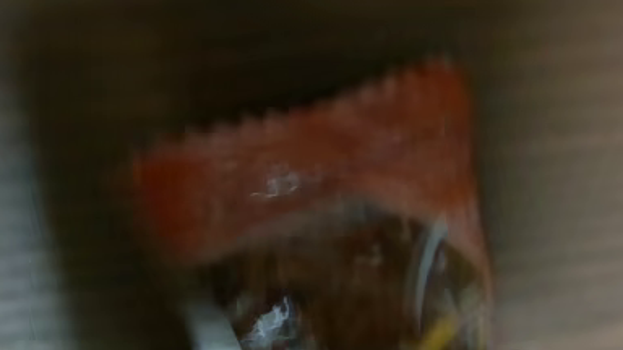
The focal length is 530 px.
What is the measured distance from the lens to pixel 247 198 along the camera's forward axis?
0.076 metres

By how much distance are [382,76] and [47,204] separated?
0.055 meters

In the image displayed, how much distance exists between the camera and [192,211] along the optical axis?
0.078 meters

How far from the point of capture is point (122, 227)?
0.275 ft

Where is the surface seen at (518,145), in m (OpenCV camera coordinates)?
(0.036, -0.005, 0.091)

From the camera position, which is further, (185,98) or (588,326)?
(588,326)

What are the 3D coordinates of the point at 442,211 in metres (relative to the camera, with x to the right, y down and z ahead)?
(0.020, 0.006, 0.079)

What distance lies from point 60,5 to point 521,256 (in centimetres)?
8.6

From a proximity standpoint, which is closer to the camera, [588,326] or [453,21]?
[453,21]

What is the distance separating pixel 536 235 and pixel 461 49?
0.126ft

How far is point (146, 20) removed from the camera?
7.7 centimetres

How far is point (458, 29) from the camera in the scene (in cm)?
8.4

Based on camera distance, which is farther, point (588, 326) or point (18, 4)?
point (588, 326)

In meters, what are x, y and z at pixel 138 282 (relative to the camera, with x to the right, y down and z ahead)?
(-0.028, 0.018, 0.087)

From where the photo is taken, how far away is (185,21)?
0.078 metres

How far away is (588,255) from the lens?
0.327 feet

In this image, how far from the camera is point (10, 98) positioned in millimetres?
76

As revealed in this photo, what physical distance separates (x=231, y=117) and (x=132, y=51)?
1.7cm

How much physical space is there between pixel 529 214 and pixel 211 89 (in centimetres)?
6.1

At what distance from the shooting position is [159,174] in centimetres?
7.9

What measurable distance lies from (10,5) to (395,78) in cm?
5.4
